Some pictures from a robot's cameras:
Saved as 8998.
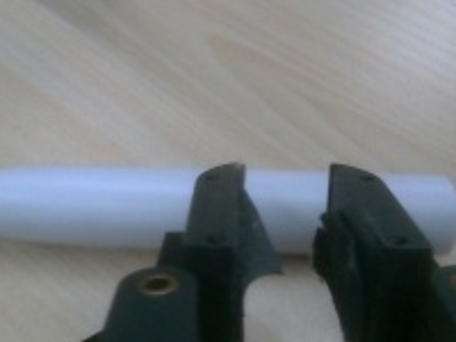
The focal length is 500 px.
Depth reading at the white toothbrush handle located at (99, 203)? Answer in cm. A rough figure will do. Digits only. 15
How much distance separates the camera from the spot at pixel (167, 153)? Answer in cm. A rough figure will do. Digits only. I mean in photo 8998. 18
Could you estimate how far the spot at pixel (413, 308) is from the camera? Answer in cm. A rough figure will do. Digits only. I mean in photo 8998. 7
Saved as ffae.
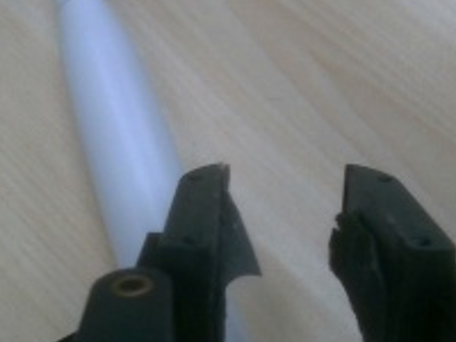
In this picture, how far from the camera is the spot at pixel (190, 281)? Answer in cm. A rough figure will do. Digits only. 7
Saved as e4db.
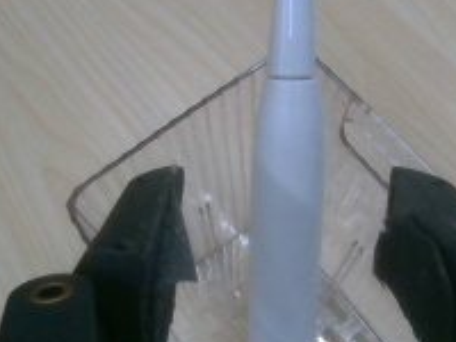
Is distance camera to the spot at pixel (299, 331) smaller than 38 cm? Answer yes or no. yes
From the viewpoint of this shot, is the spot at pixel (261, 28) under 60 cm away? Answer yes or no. yes
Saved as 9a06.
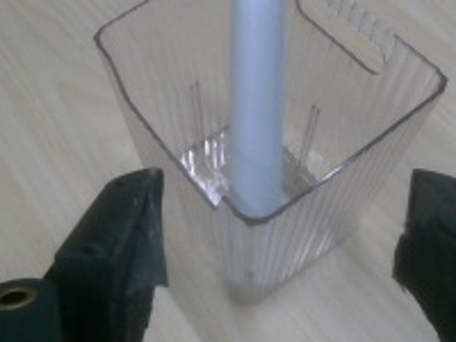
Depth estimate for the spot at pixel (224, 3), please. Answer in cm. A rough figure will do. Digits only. 23
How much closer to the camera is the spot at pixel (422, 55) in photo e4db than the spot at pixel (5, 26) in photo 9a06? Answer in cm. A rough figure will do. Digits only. 5
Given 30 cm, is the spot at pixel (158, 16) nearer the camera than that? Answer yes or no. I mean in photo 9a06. yes
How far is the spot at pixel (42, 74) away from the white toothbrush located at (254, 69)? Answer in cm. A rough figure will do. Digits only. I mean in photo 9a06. 19
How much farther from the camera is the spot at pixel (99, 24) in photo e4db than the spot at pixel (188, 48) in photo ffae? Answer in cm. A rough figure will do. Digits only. 15
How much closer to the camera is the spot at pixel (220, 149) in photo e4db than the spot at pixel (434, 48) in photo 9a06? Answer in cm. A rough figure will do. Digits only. 16
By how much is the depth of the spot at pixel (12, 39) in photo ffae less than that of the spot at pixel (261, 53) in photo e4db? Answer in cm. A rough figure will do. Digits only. 14
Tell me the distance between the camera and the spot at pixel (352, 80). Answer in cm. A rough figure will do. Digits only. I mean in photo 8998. 20
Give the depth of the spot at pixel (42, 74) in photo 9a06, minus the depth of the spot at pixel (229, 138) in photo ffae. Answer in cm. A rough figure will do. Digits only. 17
